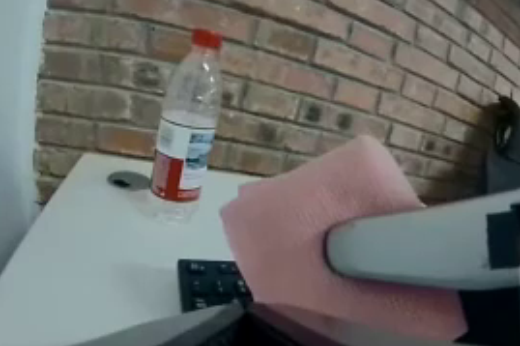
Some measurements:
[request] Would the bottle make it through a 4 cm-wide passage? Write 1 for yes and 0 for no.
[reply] 0
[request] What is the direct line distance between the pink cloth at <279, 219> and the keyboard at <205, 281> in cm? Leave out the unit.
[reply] 12.7
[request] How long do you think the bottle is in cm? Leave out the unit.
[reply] 22.1
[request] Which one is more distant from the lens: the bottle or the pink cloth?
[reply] bottle
